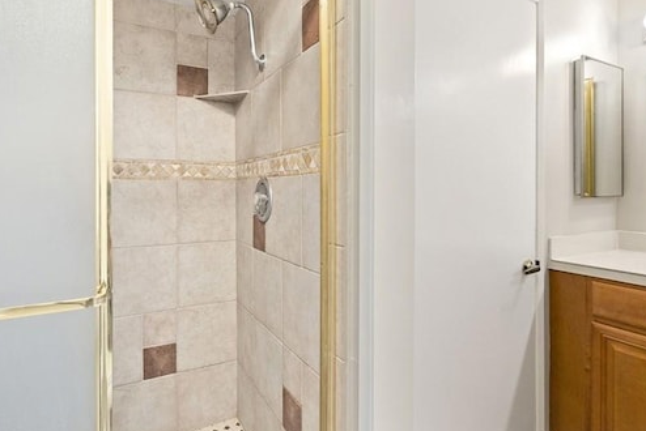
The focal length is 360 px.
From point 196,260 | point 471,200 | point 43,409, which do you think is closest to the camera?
point 43,409

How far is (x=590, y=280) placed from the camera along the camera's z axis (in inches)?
62.2

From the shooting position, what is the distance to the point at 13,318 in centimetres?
51

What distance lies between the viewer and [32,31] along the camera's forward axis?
0.48m

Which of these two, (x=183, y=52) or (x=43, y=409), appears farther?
(x=183, y=52)

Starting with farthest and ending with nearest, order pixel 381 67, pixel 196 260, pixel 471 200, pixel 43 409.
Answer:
pixel 196 260, pixel 471 200, pixel 381 67, pixel 43 409

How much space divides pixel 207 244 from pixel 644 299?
1716 millimetres

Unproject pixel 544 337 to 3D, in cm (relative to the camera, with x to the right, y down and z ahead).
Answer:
(95, 52, 171)

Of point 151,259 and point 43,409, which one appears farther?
point 151,259

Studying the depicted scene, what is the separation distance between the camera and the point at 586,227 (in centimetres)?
187

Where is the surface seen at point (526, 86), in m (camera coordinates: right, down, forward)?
(0.82, -0.53, 1.54)

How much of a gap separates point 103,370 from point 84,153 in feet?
1.19

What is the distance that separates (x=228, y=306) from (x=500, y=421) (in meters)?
1.22

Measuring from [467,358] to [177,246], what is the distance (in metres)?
1.26

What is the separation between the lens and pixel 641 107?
1.93 m

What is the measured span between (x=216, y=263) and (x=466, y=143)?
1.19 metres

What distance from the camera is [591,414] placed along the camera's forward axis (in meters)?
1.62

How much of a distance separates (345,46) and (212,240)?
3.81ft

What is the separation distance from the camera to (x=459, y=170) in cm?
133

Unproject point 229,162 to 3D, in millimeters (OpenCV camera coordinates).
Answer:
(-458, -258, 1689)

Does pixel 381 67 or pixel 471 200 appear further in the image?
pixel 471 200

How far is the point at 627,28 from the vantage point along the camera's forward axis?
1943 mm

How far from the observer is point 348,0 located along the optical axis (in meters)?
0.80
